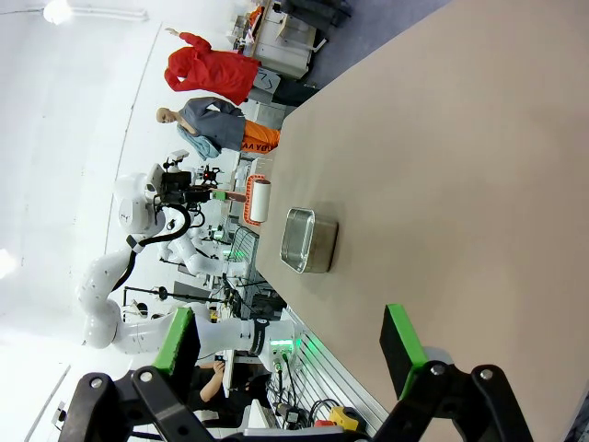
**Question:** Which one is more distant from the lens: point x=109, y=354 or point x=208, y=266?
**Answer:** point x=109, y=354

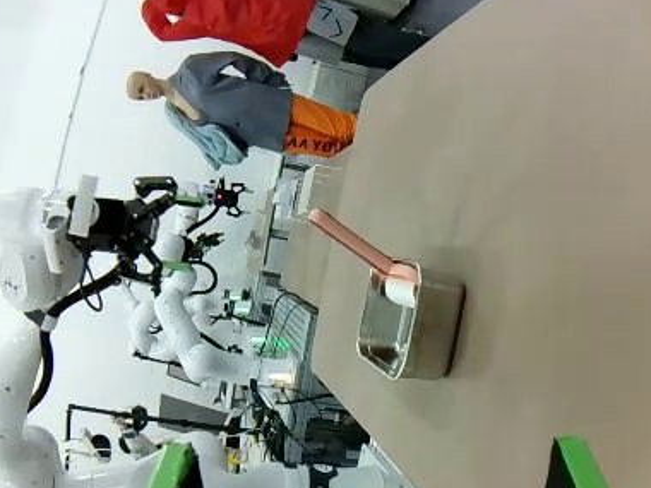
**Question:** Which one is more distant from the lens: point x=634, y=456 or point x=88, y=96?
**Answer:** point x=88, y=96

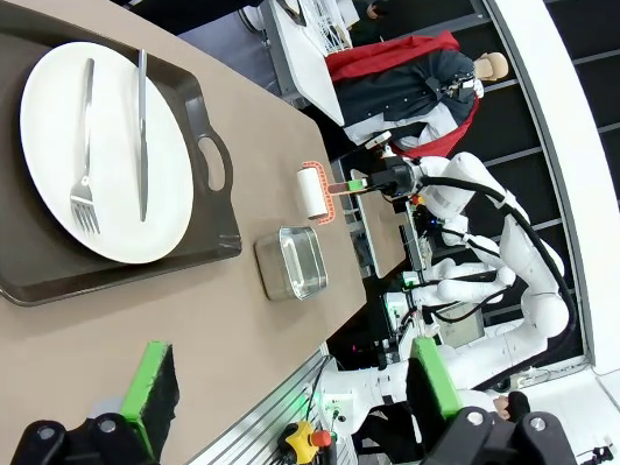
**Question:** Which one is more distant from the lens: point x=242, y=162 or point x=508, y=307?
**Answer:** point x=508, y=307

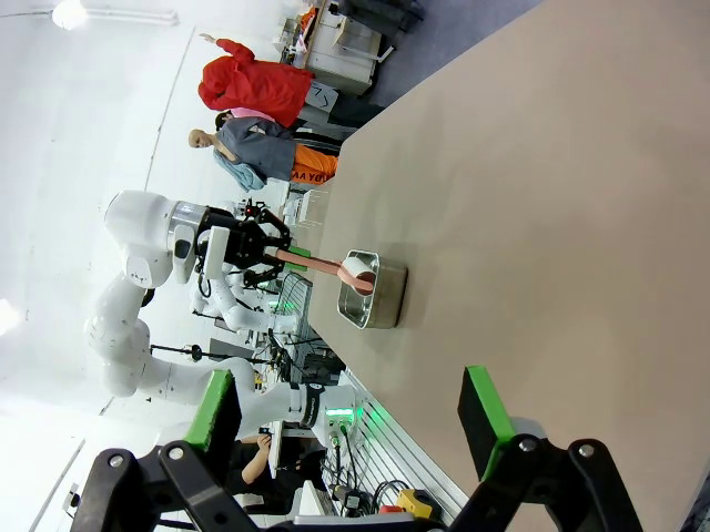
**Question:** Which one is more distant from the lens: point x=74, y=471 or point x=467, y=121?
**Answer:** point x=74, y=471

